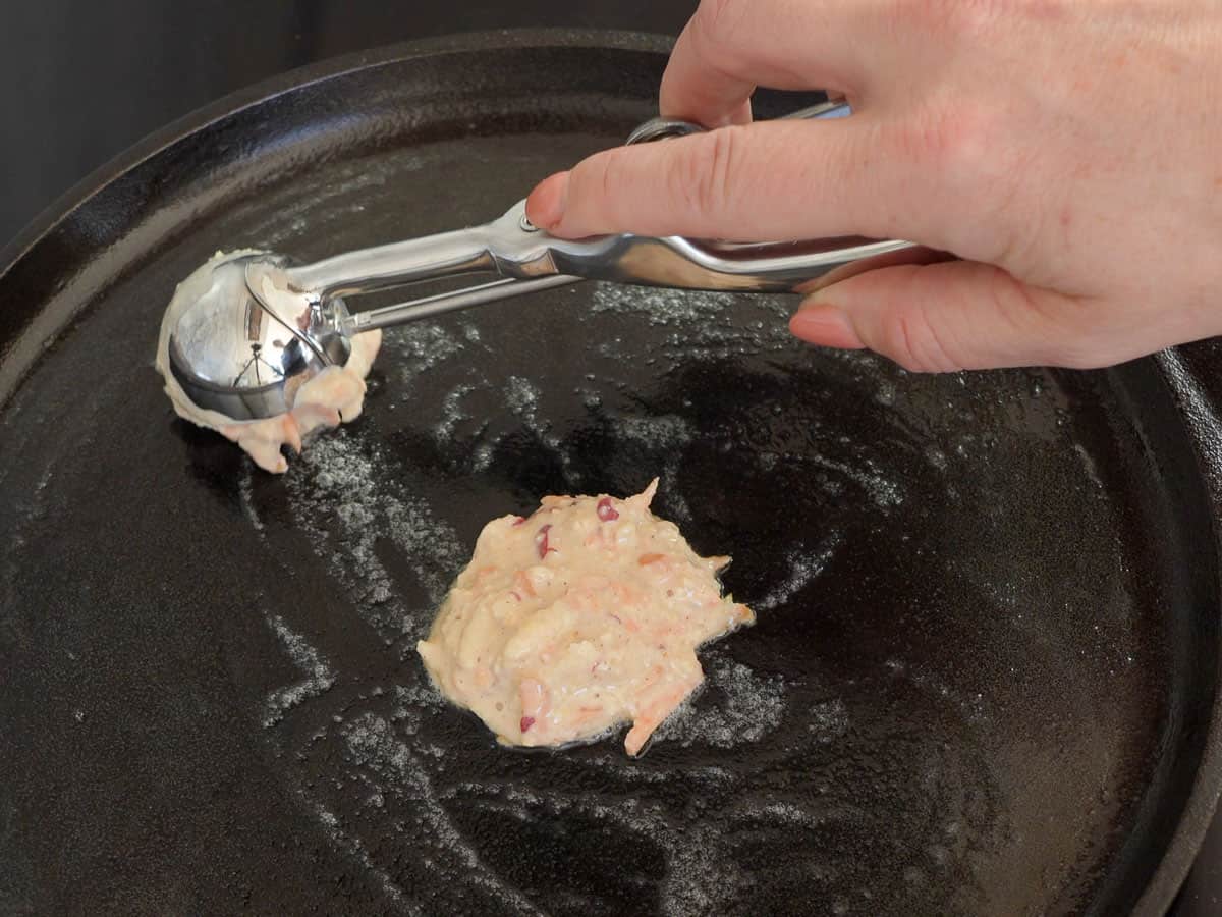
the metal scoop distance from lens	40.9 cm
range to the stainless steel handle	38.2 cm
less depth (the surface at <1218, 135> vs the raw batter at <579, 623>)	the surface at <1218, 135>
